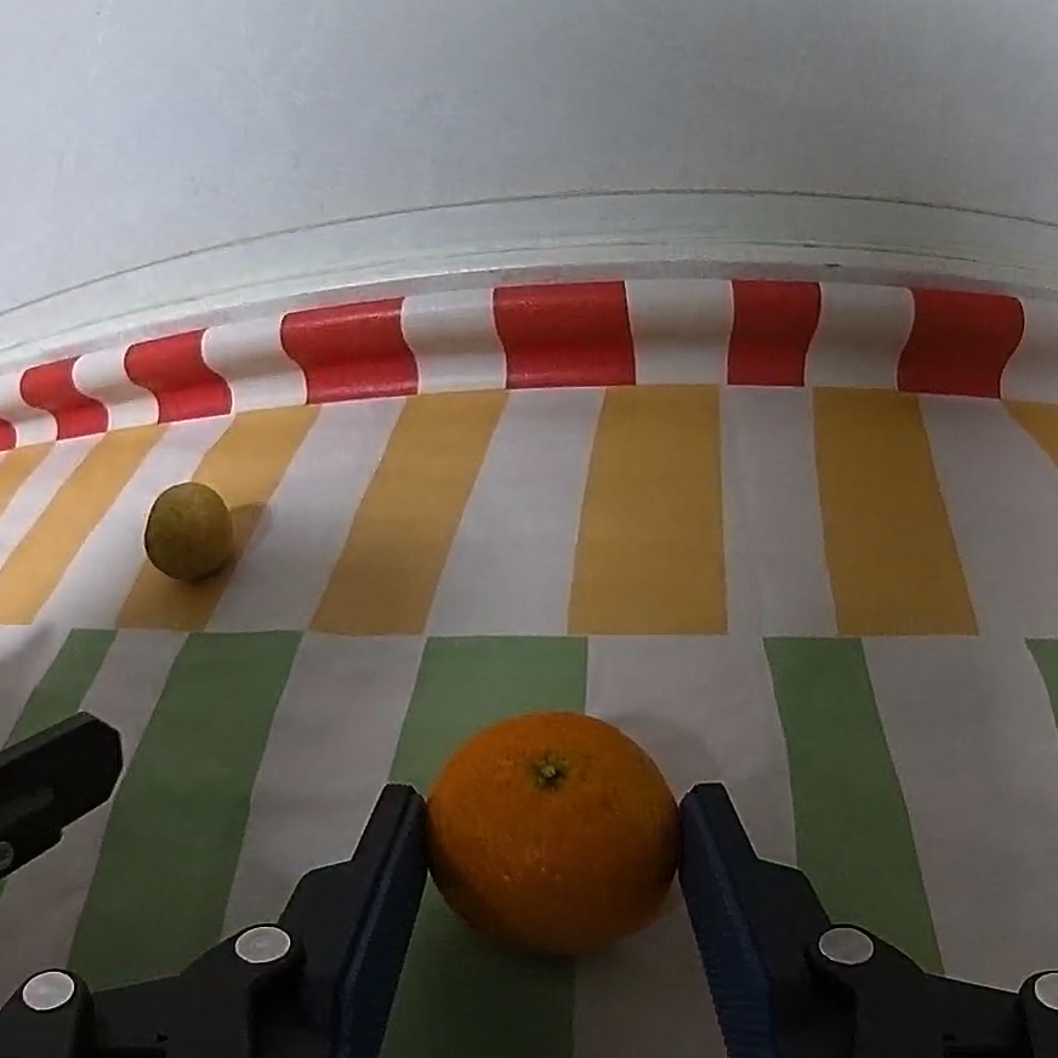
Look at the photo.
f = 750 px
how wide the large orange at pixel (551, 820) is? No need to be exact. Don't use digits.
Four centimetres.
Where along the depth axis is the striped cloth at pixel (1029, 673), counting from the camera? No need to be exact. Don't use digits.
Fifteen centimetres.
